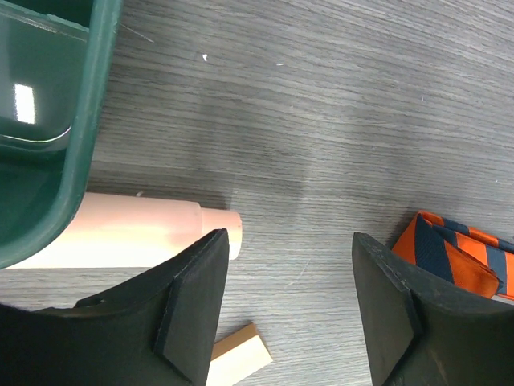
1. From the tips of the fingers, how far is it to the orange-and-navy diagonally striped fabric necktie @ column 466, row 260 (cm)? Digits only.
11
